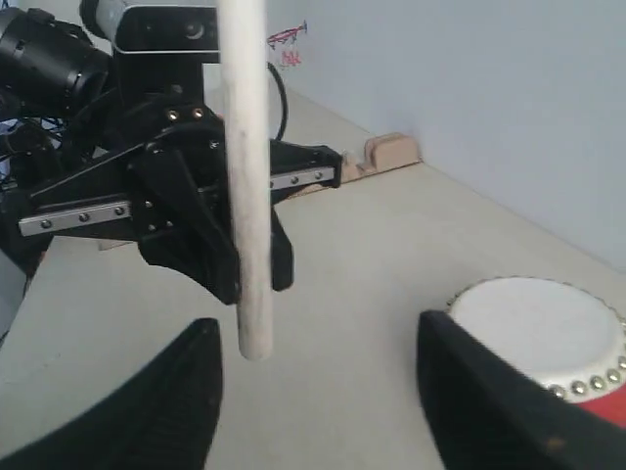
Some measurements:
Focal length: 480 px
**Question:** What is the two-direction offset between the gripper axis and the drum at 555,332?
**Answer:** right 15.8 cm, down 10.7 cm

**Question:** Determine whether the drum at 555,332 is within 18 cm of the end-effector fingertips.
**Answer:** no

